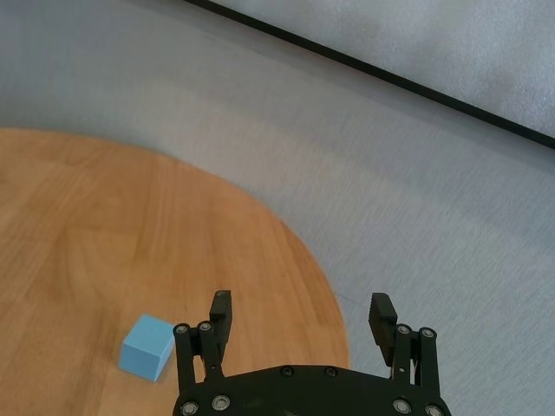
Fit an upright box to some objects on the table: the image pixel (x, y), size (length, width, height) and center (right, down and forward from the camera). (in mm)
blue cube: [145, 352]; [33, 28, 31]; [-97, 108, 257] mm

